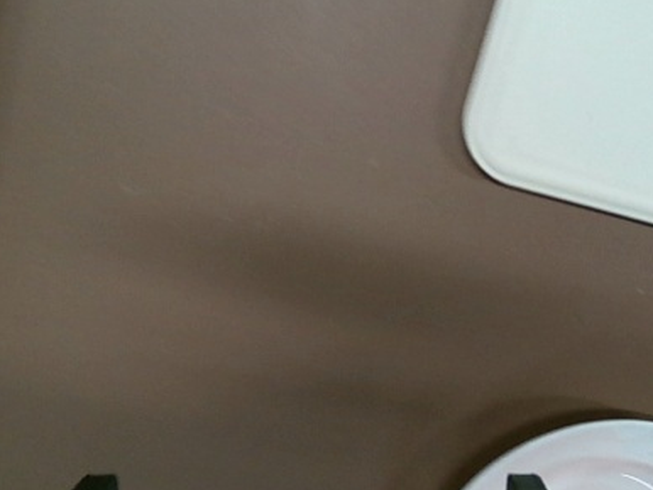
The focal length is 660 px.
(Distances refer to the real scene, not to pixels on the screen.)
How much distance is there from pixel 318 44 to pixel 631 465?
0.309 meters

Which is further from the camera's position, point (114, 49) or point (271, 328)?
point (271, 328)

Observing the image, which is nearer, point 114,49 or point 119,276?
point 114,49

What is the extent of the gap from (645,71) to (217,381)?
0.298 meters

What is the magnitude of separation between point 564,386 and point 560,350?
2.3 centimetres

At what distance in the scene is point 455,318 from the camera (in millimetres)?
381

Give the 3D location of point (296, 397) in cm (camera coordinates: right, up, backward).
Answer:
(-1.7, -9.1, -39.0)

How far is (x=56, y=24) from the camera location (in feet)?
1.133

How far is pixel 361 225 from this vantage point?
0.369 m

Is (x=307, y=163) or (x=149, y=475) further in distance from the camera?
(x=149, y=475)

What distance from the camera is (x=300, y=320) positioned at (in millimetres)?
380

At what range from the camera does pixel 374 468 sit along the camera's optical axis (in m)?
0.401

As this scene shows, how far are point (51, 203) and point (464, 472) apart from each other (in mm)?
289

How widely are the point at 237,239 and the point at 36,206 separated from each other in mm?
111

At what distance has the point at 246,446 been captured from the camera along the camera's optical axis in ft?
1.301

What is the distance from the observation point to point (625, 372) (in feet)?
1.277

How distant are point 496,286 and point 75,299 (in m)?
0.241

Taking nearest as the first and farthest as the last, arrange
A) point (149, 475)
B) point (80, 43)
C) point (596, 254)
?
point (80, 43) < point (596, 254) < point (149, 475)

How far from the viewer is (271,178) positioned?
1.191ft

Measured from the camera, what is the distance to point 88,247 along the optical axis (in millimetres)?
370

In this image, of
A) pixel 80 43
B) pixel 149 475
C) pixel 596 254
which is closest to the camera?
pixel 80 43

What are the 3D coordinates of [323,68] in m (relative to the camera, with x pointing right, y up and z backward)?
(-0.001, 0.095, -0.351)

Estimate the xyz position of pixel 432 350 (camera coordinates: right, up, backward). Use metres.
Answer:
(0.063, -0.062, -0.385)
